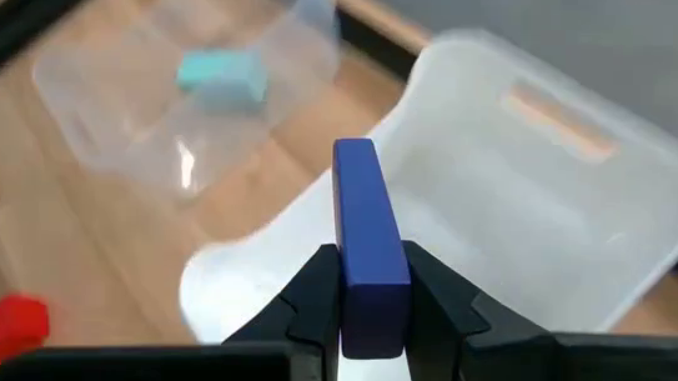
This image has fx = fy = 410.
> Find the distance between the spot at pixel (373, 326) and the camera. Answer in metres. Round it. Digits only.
0.08
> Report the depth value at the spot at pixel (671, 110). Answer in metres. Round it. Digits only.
0.25
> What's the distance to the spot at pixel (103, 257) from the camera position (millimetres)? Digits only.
298
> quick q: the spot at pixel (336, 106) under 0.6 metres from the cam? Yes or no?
Yes
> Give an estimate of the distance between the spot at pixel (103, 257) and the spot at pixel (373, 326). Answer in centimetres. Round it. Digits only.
28
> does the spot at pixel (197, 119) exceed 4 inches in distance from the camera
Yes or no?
Yes
